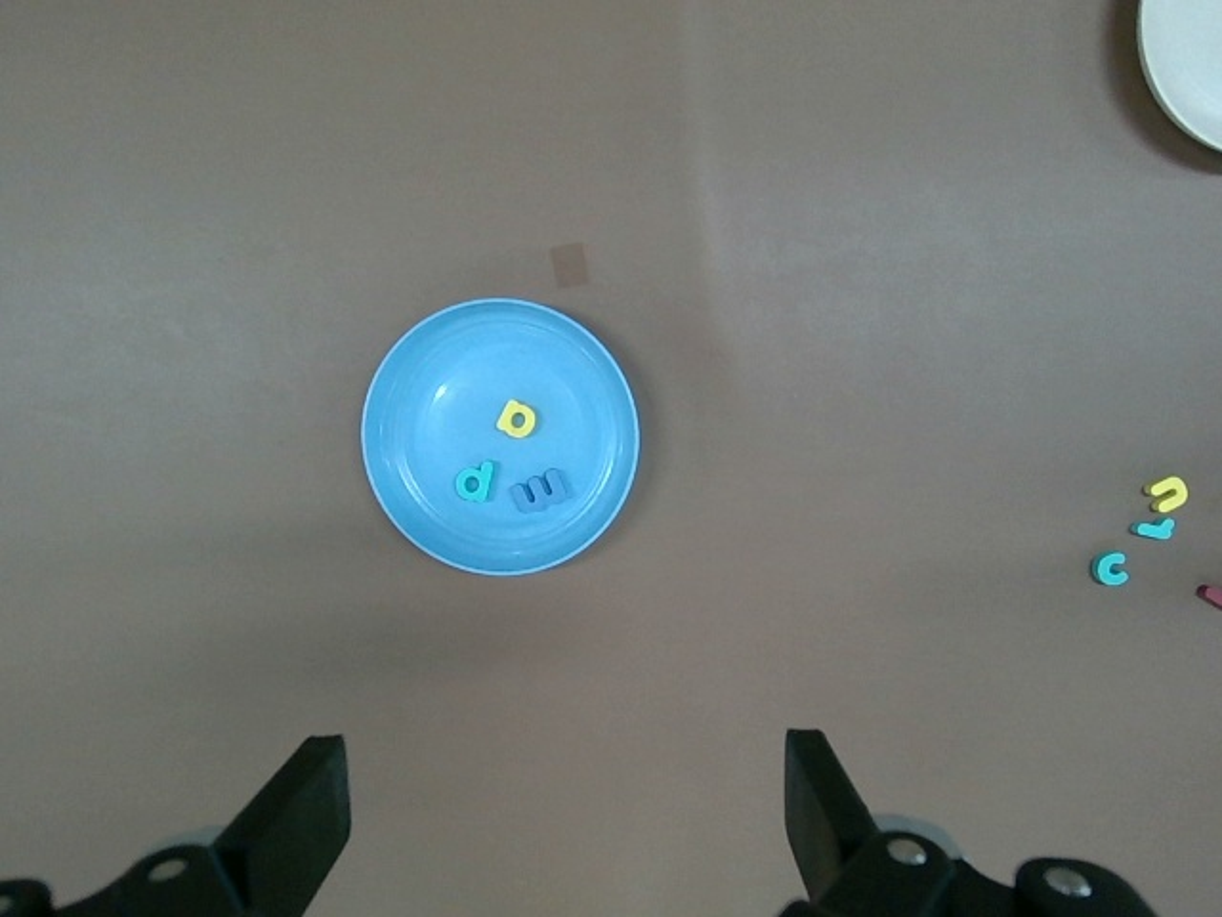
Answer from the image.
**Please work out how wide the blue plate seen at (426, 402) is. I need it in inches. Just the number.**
8

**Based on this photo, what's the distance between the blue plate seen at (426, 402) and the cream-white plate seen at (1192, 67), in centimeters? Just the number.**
58

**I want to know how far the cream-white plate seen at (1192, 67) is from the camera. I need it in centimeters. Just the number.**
51

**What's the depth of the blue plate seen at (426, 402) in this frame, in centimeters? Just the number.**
54

